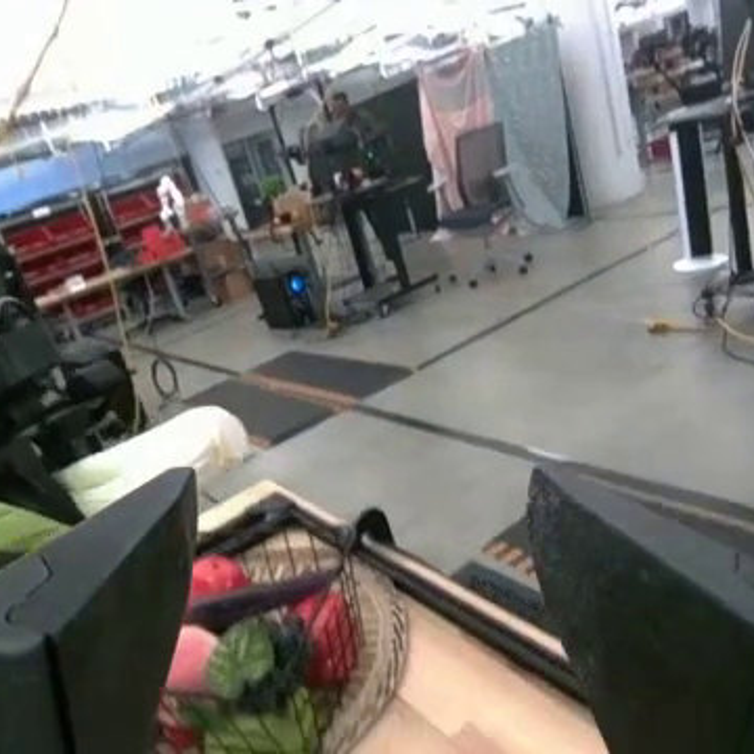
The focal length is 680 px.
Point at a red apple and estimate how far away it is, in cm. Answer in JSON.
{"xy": [331, 641], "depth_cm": 63.2}
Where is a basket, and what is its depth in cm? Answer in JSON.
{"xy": [285, 671], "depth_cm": 51.9}
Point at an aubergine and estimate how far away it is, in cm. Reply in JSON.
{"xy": [216, 608], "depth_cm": 64.8}
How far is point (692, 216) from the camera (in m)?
3.965
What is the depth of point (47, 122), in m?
5.500
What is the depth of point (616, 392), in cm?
315.4
